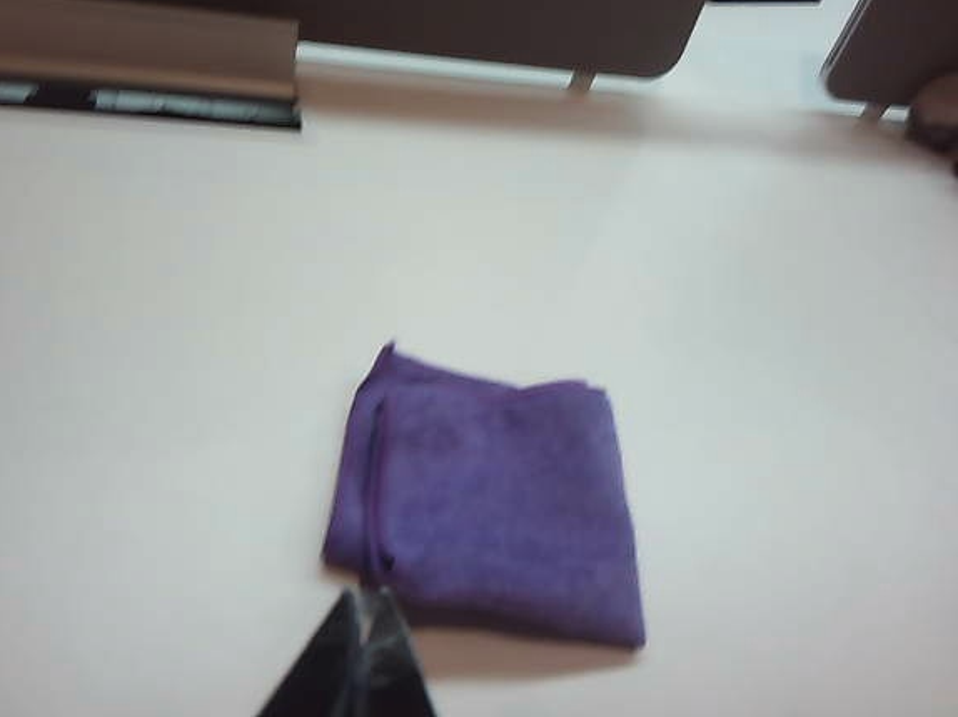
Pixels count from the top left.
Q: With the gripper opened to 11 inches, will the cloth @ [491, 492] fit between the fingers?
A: Yes.
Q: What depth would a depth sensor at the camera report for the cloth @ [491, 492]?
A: 15.9 inches.
